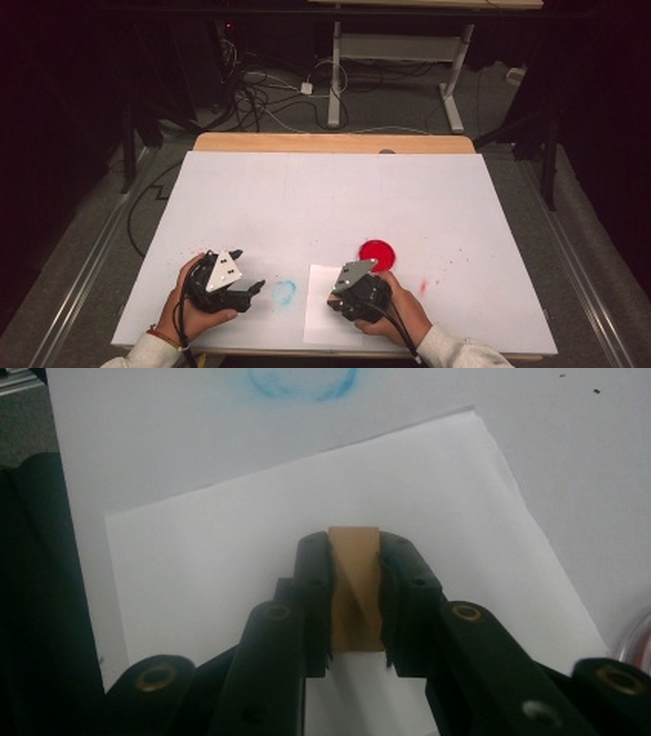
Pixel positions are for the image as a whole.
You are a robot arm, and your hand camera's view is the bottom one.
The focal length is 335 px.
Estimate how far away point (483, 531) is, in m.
0.123
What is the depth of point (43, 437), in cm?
95.8
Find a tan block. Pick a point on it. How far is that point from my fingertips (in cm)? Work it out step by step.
Where the fingertips would meet: at (351, 571), depth ≈ 11.2 cm
Tan block: at (355, 594), depth ≈ 9.4 cm
Ahead = object depth - fingertip depth = 9.4 - 11.2 = -1.8 cm
Right of the fingertips ≈ 0.0 cm
Down from the fingertips ≈ 0.5 cm
Distance = sqrt(ahead^2 + right^2 + down^2) = sqrt((-1.8)^2 + 0.0^2 + 0.5^2) = 1.9 cm
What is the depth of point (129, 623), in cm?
11.0
